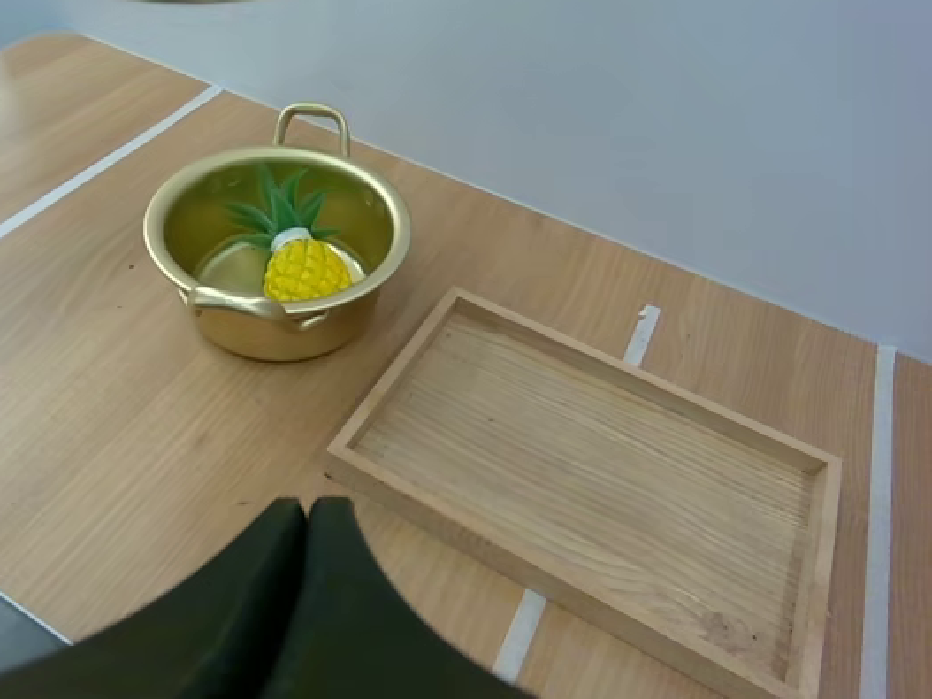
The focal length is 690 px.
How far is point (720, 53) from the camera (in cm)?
43.2
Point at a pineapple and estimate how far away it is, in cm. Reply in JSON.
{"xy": [306, 268], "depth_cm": 42.6}
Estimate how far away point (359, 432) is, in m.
0.392
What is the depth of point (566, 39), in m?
0.474
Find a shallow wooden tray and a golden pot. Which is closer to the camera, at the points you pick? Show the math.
Shallow wooden tray: at (653, 510), depth: about 38.4 cm
Golden pot: at (197, 250), depth: about 47.7 cm
Compare the depths: 38.4 < 47.7
Closer: shallow wooden tray
